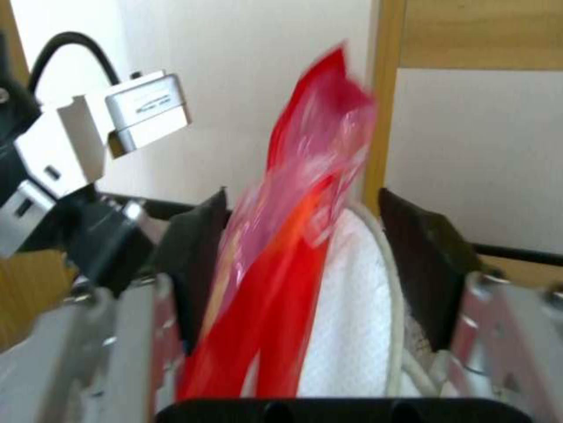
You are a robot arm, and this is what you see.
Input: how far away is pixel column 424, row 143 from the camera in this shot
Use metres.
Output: Somewhere near 0.662 metres.
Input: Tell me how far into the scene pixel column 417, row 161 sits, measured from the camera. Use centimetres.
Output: Depth: 68.3 centimetres.
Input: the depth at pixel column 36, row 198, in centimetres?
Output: 12.5 centimetres or so.
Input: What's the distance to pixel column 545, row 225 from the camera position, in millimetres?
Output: It's roughly 667 millimetres from the lens.
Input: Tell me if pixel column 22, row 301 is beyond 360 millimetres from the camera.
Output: yes
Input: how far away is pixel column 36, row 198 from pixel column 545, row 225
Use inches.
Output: ~35.8 inches
